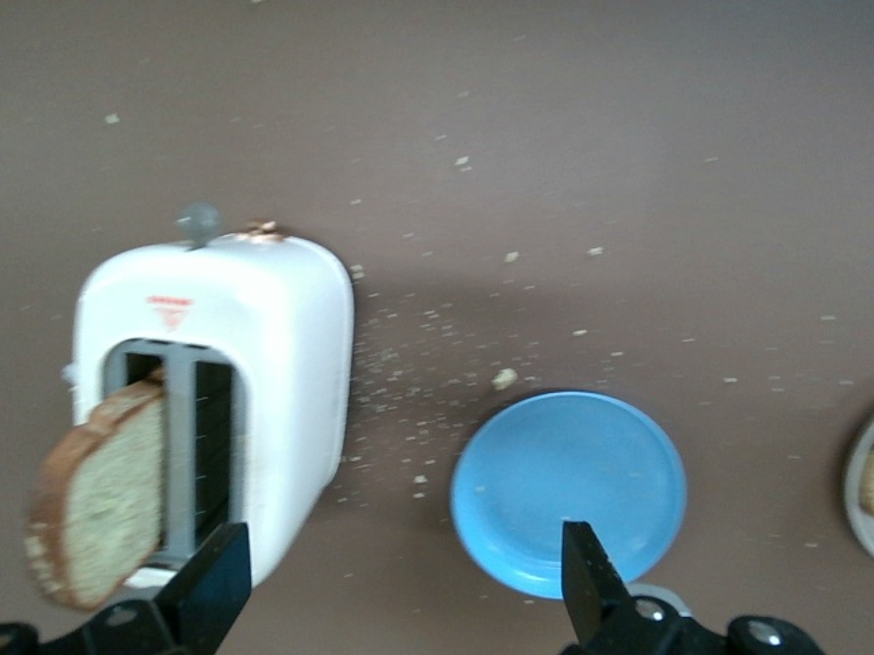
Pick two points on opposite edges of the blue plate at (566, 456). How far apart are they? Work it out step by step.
True size ≈ 20.0 cm
Opposite edges: (454, 520), (680, 463)
Size in the image = √((680 − 454)² + (520 − 463)²) = 233 px
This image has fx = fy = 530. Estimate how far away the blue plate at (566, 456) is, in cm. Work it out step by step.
Depth = focal length × true size / size in the image = 530 × 20.0 / 233 = 45.5 cm
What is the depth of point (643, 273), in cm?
43.8
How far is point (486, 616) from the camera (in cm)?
51.5
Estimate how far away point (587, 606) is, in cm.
12.2
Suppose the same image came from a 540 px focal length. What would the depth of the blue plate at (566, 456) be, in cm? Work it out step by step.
Depth = focal length × true size / size in the image = 540 × 20.0 / 233 = 46.4 cm
